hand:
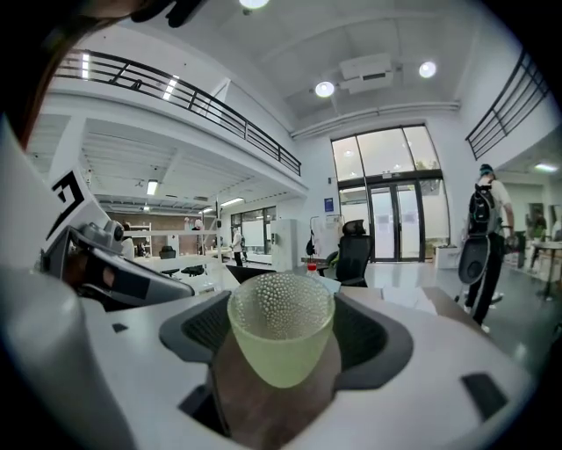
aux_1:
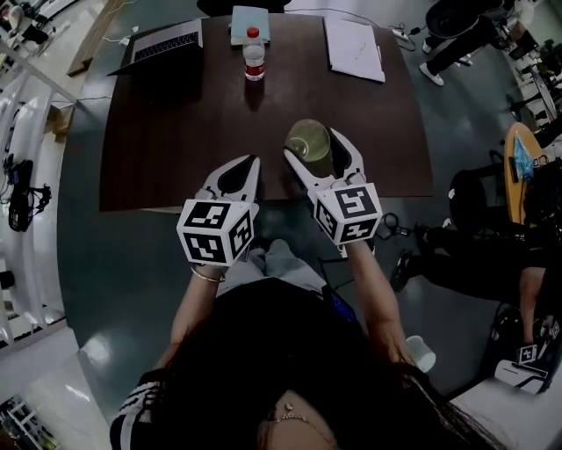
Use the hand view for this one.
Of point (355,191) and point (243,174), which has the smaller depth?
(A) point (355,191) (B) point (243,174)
B
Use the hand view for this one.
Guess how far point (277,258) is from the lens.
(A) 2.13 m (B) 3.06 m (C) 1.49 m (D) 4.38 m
D
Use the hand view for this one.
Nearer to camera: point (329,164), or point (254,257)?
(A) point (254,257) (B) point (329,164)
B
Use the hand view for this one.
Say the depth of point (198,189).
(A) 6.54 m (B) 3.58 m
B
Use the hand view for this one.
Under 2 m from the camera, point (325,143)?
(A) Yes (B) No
B
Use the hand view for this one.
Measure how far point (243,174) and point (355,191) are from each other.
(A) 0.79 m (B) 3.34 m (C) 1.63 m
B
